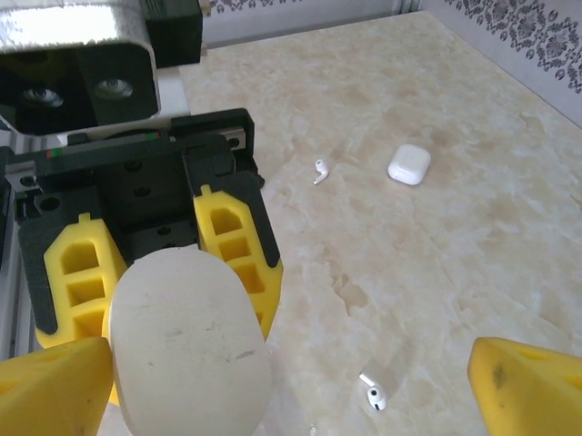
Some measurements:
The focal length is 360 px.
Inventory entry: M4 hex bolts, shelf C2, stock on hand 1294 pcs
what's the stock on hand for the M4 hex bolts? 1294 pcs
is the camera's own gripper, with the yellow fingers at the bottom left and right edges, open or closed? It's open, with its fingers wide apart.
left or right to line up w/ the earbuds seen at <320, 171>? right
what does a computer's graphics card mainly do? It renders the images and video shown on the display.
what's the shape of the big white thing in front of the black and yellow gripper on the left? Rounded oval
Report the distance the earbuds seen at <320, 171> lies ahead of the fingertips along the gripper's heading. approx. 14.2 in
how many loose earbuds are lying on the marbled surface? There are two loose earbuds on the surface.
